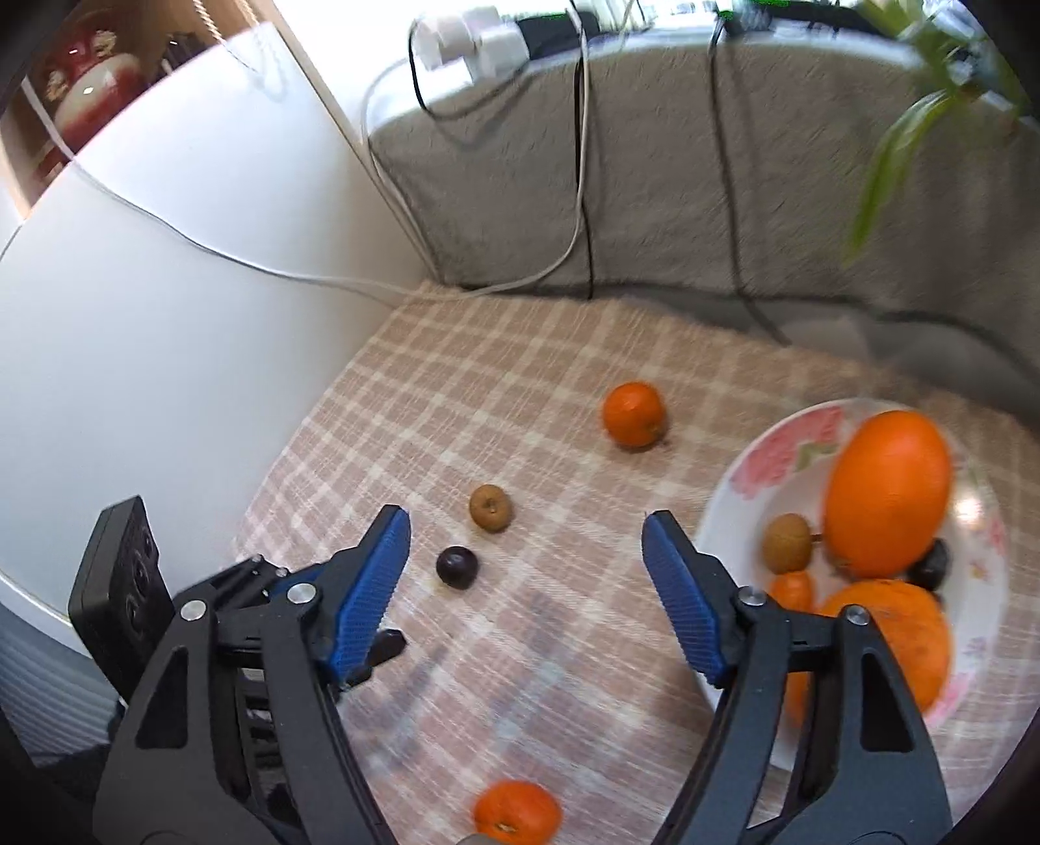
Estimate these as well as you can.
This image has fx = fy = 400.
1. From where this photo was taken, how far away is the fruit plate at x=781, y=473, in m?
roughly 0.164 m
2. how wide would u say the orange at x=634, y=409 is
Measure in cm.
roughly 3.6 cm
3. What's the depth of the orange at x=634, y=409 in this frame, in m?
roughly 0.212 m
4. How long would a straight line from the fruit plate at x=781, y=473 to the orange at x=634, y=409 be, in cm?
roughly 8.7 cm
